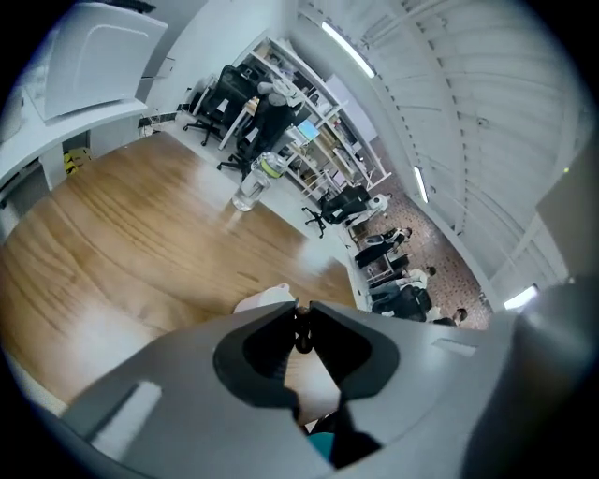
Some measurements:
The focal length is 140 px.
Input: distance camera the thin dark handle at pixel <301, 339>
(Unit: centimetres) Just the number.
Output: 9.1
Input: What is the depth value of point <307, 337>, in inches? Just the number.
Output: 3.6
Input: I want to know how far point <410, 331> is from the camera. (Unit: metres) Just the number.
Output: 0.046
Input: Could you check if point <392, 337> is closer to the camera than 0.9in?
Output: no
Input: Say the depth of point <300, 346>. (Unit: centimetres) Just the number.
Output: 9.0
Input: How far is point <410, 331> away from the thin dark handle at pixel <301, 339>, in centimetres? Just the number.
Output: 7.3
